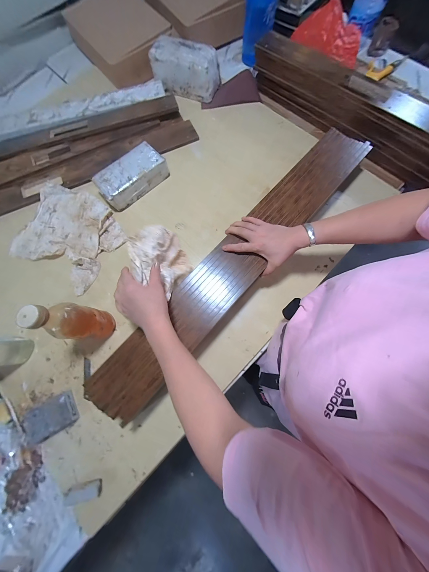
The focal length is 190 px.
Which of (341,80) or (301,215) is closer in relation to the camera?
(301,215)

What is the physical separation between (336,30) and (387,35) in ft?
0.763

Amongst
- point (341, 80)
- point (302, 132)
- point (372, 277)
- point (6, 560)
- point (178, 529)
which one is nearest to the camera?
point (372, 277)

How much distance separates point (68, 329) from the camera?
1.221 feet

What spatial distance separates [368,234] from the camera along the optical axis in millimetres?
357

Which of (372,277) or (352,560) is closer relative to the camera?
(352,560)

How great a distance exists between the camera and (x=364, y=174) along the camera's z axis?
0.576 metres

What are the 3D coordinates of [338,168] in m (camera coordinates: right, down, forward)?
(0.325, -0.307, 0.497)

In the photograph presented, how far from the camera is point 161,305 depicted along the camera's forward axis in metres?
0.341

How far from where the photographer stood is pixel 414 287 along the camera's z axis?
198 mm

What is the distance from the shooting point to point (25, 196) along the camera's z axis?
1.958 feet

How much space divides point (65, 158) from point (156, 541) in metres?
1.961

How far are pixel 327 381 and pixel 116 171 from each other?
0.685 m

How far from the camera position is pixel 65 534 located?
16.24 inches

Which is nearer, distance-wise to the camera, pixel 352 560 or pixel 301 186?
pixel 352 560

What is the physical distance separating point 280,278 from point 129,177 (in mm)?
517

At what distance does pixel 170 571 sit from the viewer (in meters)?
1.055

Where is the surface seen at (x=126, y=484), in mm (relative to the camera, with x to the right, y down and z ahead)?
(-192, 431, 413)

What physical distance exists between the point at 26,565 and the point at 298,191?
3.255ft

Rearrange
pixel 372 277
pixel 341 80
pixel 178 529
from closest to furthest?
pixel 372 277
pixel 341 80
pixel 178 529

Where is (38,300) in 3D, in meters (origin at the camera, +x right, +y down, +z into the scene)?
(-0.495, 0.041, 0.534)

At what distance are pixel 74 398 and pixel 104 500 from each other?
22.0 cm

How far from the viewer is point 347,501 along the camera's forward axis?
146 mm
